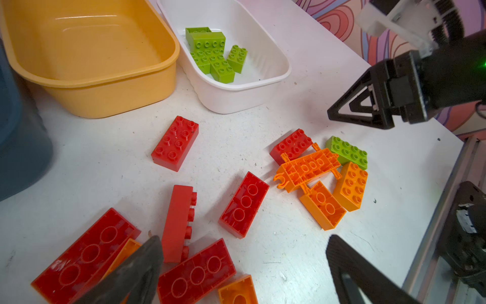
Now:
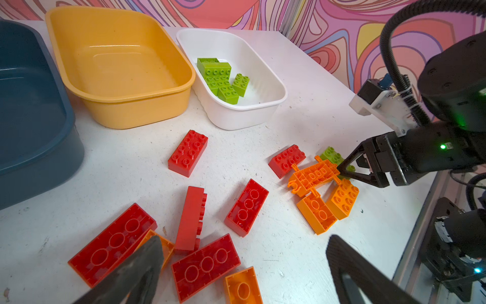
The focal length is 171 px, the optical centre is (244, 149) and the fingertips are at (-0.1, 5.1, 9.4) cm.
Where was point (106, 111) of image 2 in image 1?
[73, 99]
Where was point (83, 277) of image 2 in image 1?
[50, 300]
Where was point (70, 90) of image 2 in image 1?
[20, 74]
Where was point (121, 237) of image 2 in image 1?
[95, 249]
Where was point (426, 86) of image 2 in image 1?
out of view
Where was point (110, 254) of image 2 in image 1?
[82, 270]
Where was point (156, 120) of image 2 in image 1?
[138, 105]
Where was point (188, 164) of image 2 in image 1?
[175, 157]
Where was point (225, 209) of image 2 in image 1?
[219, 206]
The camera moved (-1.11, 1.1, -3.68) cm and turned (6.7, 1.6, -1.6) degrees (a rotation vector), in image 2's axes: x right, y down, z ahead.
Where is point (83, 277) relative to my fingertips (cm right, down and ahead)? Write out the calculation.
Match in image 1: (50, 300)
Lens distortion: small
Without the rotation = (50, 300) rotated by (-6.7, -1.6, 1.6) degrees = (8, 340)
Parallax in x = 8 - 83 = -75 px
Pixels from centre = 8 - 244 = -236 px
Depth = (focal length * move right - pixels from centre * move ahead) / parallax = (171 * (-1.11) - (-236) * (-3.68)) / (-75) = (-189.81 - 868.48) / (-75) = -1058.29 / (-75) = 14.1 cm
Right of the camera ≈ -13.4 cm
Down from the camera ≈ 9.9 cm
Offset = (right, down, depth) - fingertips = (-13.4, 9.9, 14.1) - (-0.1, 5.1, 9.4) = (-13.3, 4.8, 4.7) cm
Would closing now pinch that exact spot? no
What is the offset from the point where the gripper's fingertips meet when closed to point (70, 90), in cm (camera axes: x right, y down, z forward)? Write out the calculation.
Match in image 1: (20, 74)
Lens distortion: small
Without the rotation = (20, 74) rotated by (-6.7, -1.6, 1.6) degrees = (19, 88)
Parallax in x = 19 - 70 = -51 px
Pixels from centre = 19 - 244 = -225 px
Depth = (focal length * move right - pixels from centre * move ahead) / parallax = (171 * (-1.11) - (-225) * (-3.68)) / (-51) = (-189.81 - 828) / (-51) = -1017.81 / (-51) = 20.0 cm
Right of the camera ≈ -20.5 cm
Down from the camera ≈ -6.5 cm
Offset = (right, down, depth) - fingertips = (-20.5, -6.5, 20.0) - (-0.1, 5.1, 9.4) = (-20.4, -11.6, 10.6) cm
Would closing now pinch that exact spot? no
